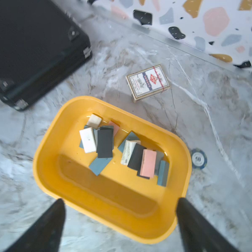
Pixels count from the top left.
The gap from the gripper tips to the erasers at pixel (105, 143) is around 16.2 cm.
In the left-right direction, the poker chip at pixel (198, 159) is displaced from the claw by 16.0 cm to the right.
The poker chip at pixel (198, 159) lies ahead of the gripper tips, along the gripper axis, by 17.6 cm.
